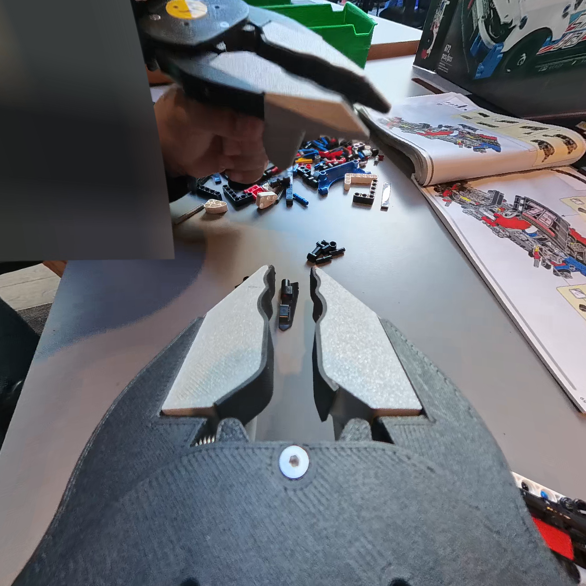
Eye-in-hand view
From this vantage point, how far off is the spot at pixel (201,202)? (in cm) I'd say 29.4 cm.
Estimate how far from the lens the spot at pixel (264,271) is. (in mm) It's roughly 126 mm from the lens.
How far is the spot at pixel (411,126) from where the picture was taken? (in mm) Roughly 344 mm.
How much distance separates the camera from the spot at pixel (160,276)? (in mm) 228 mm or so.
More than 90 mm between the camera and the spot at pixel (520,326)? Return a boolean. true
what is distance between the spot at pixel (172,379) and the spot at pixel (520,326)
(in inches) About 9.3 in, straight-line.
